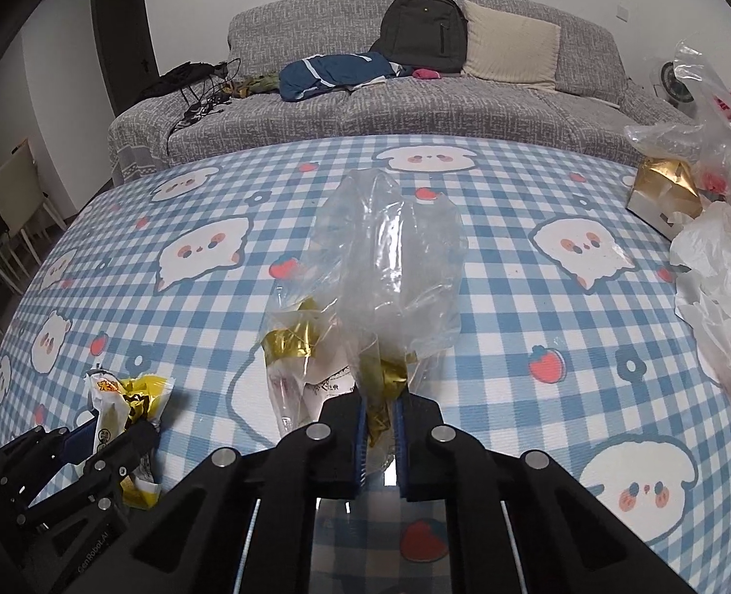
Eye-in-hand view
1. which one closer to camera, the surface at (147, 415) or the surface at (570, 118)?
The surface at (147, 415)
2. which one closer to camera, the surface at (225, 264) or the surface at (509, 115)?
The surface at (225, 264)
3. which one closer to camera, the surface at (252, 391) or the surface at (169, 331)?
The surface at (252, 391)
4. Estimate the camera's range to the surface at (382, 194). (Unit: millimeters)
Roughly 101 millimeters
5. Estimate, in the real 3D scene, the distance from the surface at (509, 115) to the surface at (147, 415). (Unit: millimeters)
Roughly 908 millimeters
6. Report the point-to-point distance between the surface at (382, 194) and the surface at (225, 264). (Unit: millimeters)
Roughly 174 millimeters
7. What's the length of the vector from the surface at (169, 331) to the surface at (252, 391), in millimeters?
Roughly 92 millimeters
